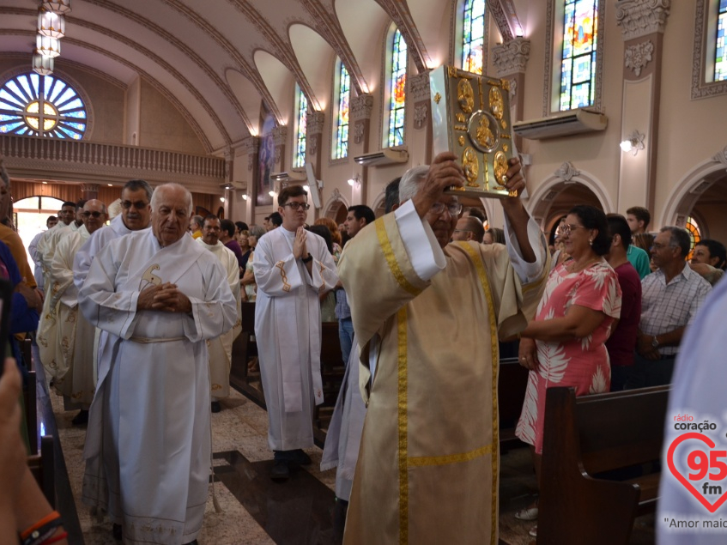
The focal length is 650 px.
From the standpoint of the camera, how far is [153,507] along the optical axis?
9.70 feet

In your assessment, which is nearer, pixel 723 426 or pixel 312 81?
pixel 723 426

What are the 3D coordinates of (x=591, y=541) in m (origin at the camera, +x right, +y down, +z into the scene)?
(0.88, 1.04, 2.49)

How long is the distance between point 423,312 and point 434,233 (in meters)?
0.26

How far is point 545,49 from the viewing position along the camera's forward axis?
453 inches

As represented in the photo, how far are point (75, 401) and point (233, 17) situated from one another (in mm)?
15734

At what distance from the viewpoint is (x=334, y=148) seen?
18279 mm

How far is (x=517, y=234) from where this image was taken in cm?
208

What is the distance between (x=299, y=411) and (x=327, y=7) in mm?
13482

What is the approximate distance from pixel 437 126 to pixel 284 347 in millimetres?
2776

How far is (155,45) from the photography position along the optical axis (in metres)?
22.1

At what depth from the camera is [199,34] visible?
20.4 metres

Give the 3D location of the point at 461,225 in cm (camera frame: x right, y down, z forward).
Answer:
(66, -32, 440)

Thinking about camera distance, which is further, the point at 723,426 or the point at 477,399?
the point at 477,399

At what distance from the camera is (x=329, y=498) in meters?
3.86

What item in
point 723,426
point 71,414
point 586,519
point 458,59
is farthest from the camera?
point 458,59

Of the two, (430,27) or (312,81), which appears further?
(312,81)

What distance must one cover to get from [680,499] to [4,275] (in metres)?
1.69

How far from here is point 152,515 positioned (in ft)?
9.68

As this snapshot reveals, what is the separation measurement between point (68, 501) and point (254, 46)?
57.3ft

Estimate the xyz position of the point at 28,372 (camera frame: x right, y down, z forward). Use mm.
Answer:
(-1144, 343, 2264)

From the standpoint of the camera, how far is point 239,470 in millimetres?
4297

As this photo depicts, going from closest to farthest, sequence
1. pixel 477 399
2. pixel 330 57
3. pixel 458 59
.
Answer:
pixel 477 399 → pixel 458 59 → pixel 330 57
